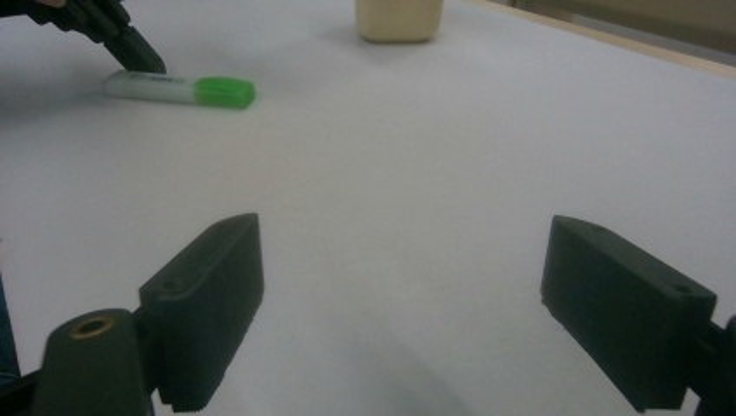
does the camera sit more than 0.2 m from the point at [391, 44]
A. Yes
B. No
A
